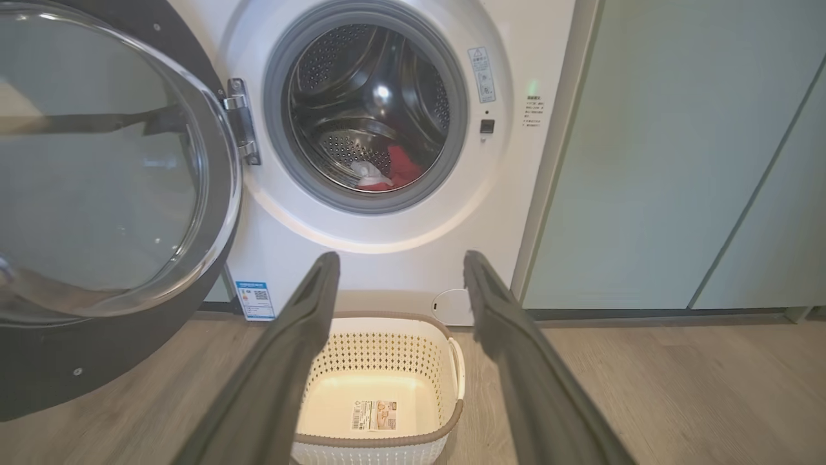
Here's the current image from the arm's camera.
Does a 0.5 m opening suffice to grasp the steel drum across its width? Answer yes or no. Answer: yes
What's the distance to the door from the camera position? Give it in m. Answer: 0.336
ok so the basket and the steel drum, which one is further away from the camera in this shot Answer: basket
